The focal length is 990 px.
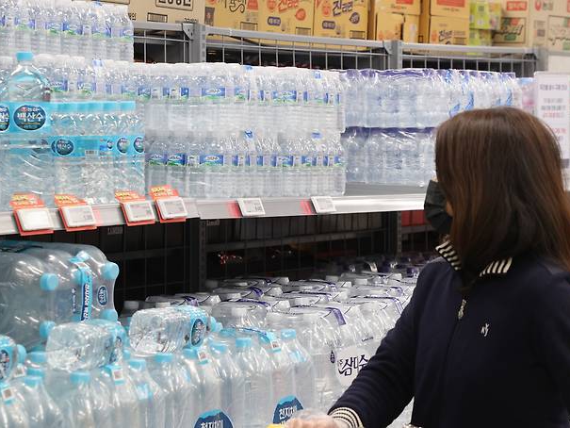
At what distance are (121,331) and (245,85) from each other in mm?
1069

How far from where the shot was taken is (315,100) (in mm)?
3507

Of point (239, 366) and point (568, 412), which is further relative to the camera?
point (239, 366)

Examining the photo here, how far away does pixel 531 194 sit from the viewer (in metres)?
1.91

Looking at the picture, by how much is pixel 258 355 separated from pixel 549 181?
4.32 ft

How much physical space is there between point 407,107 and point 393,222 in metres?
0.94

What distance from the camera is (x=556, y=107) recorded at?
14.1ft

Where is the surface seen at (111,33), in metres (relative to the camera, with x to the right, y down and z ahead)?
(-0.55, -0.57, 3.15)

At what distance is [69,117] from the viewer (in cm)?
277

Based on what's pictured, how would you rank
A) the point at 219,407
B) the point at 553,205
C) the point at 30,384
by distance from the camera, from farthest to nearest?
the point at 219,407 → the point at 30,384 → the point at 553,205

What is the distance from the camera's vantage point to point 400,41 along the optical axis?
465 centimetres

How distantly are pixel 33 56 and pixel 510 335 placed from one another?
5.11ft

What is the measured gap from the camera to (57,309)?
8.72 ft

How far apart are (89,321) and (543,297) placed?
1.22 meters

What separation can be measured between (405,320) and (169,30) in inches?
74.4

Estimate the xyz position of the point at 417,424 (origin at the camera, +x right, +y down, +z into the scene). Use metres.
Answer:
(0.29, 0.46, 2.15)

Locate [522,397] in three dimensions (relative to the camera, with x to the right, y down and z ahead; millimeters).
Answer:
(472, 364, 1966)

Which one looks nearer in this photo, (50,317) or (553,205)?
(553,205)

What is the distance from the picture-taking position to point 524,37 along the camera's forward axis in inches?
232

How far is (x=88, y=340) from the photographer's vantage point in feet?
8.07

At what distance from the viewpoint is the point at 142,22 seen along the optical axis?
3528mm

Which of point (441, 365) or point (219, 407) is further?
point (219, 407)

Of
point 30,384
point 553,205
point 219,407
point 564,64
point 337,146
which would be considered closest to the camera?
point 553,205
